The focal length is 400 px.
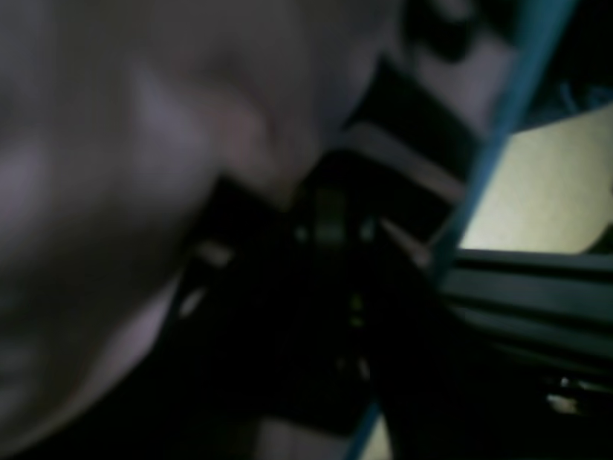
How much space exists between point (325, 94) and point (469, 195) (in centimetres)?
8.1

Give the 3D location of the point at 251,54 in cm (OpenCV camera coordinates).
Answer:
(-1.6, -5.3, 12.6)

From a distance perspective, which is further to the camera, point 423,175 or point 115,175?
point 423,175

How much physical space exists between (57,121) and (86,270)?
0.125ft

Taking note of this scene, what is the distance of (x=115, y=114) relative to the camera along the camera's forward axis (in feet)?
0.364

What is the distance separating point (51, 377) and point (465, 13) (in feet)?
0.633

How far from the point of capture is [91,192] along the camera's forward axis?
0.358ft

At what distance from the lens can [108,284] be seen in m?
0.112

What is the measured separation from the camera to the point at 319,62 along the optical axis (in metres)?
0.137

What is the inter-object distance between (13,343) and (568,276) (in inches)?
10.04

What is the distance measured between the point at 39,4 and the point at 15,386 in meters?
0.094

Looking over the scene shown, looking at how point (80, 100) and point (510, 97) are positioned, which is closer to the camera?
point (80, 100)

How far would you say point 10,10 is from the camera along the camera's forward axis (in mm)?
101

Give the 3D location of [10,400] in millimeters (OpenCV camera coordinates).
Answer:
(-74, 43, 103)

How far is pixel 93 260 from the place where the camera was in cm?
11.0

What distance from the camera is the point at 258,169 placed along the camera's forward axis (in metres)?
0.129

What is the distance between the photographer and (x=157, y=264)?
117mm

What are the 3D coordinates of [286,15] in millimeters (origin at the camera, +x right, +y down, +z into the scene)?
(-6, -68, 131)

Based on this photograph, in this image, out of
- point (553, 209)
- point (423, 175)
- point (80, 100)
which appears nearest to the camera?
point (80, 100)

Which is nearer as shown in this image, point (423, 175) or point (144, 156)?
point (144, 156)

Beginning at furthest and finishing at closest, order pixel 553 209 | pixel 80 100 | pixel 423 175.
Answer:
pixel 553 209, pixel 423 175, pixel 80 100

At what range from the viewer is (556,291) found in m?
0.223

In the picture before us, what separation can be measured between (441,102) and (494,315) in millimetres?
143
